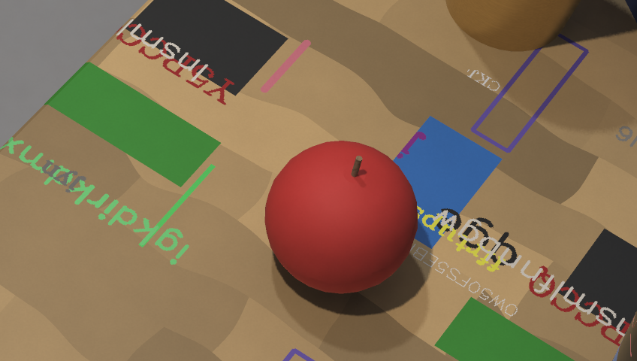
### Give me the direct distance from the surface at x=389, y=47 to the surface at x=514, y=251. I need it in millimetres. Digits only.
114

### I'd like the distance from the camera to the surface at x=243, y=113. I need it in millimetres. Digits only.
995

### The surface at x=623, y=187 is how far from the surface at x=317, y=255? I need it in millimetres. Digits only.
162

### Compute the depth of the surface at x=623, y=187 in camera coordinates. I need it in millimetres. Digits only.
1006

